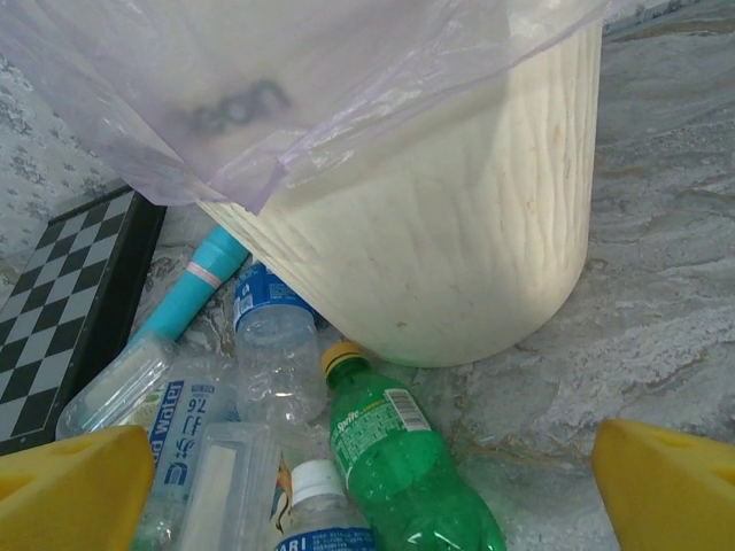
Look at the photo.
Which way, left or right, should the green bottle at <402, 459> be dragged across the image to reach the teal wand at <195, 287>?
left
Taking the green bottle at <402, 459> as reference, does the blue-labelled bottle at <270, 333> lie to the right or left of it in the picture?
left
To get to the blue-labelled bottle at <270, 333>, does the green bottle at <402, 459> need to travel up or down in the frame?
up
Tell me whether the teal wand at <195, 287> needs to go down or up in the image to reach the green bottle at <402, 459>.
down
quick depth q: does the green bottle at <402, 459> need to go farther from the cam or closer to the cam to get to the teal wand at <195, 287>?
farther
